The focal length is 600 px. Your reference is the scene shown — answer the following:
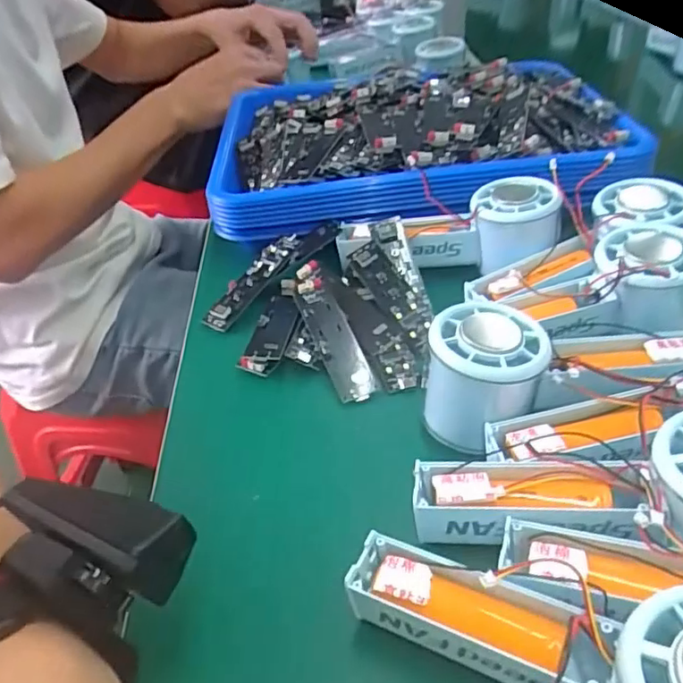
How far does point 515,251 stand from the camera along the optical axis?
0.395 meters

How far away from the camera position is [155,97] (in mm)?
608

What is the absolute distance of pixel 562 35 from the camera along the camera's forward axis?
1653 mm

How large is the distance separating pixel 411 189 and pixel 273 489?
0.260m

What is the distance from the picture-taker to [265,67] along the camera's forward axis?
63.2 centimetres

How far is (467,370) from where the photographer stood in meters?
0.273

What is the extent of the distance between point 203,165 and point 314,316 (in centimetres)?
71.2

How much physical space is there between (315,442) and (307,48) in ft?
1.749

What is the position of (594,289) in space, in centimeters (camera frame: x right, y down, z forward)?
(14.4, -3.0, 33.9)

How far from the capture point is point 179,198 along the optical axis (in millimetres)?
1181

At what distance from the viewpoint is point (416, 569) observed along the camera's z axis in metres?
0.230

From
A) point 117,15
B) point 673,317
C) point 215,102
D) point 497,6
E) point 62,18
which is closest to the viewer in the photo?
point 673,317

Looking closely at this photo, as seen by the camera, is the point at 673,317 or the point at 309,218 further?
the point at 309,218

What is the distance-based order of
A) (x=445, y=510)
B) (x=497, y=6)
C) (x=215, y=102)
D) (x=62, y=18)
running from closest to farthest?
(x=445, y=510), (x=215, y=102), (x=62, y=18), (x=497, y=6)

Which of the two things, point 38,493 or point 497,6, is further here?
point 497,6

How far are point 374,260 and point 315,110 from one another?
0.208 meters

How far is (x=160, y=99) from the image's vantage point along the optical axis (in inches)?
24.01

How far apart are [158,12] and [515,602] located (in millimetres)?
982

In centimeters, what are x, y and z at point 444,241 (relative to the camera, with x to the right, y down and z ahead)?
(7.2, -6.9, 41.3)

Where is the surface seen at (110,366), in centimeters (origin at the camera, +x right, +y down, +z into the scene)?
(-27.1, 2.9, 69.9)

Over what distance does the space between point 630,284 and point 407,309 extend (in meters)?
0.129

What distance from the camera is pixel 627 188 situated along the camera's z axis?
1.278 feet

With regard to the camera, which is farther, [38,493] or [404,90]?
[404,90]
